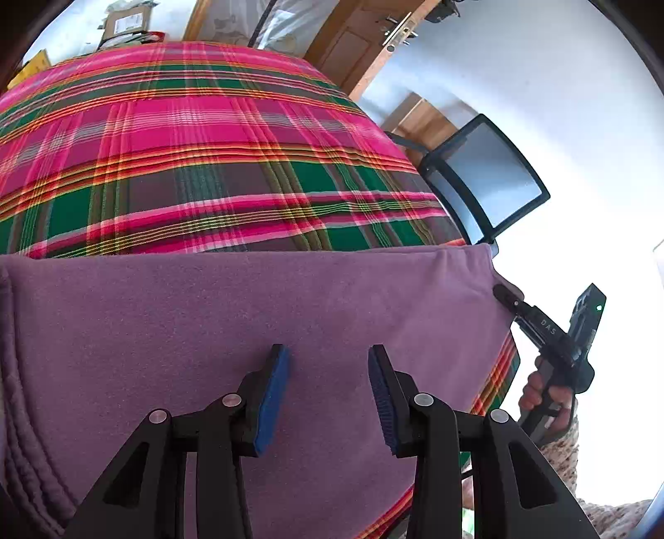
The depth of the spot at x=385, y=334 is 6.2in.
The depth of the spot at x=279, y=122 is 9.2in.
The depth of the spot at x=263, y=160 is 7.6in.
